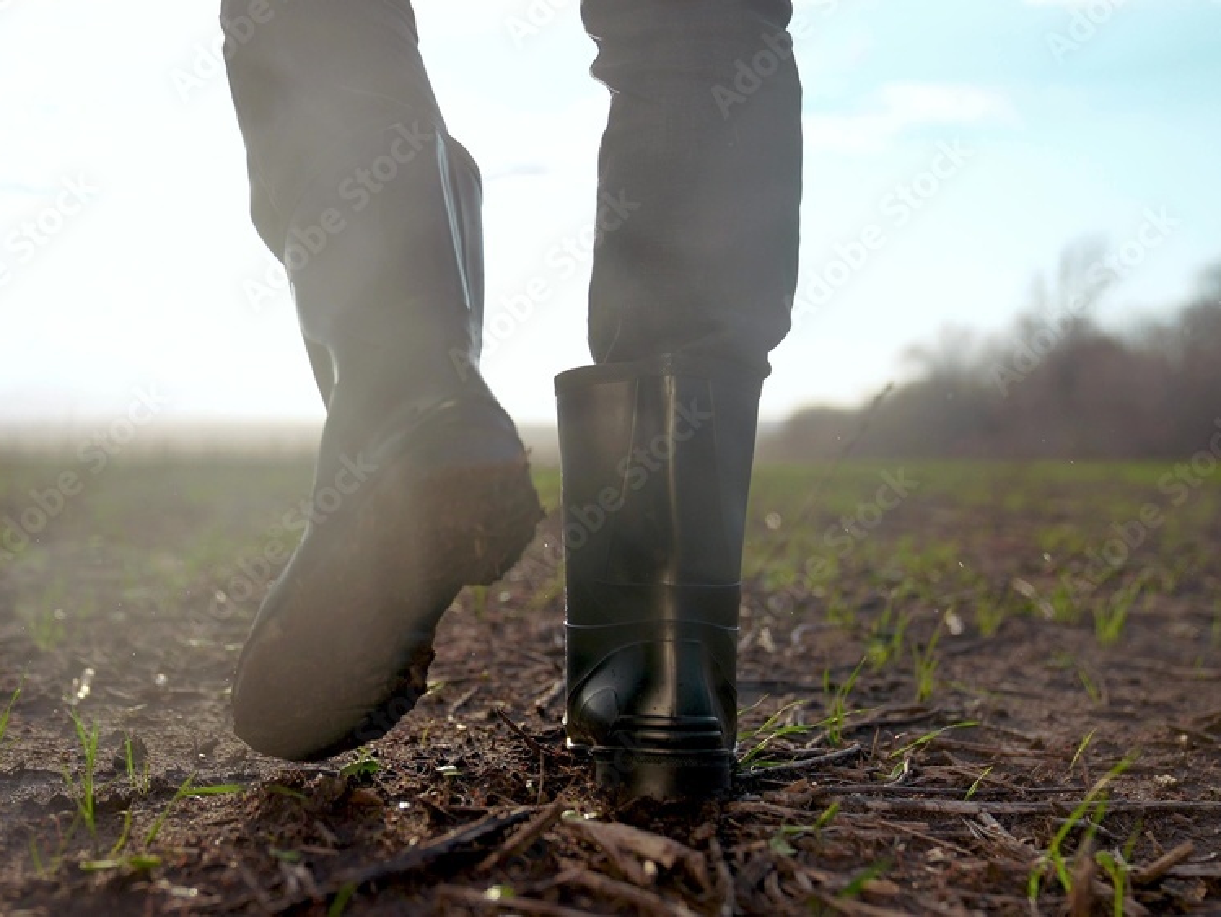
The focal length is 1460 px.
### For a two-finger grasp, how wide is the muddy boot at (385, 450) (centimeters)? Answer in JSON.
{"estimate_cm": 14.2}

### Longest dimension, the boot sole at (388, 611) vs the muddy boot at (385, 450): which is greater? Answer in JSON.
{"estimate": "muddy boot"}

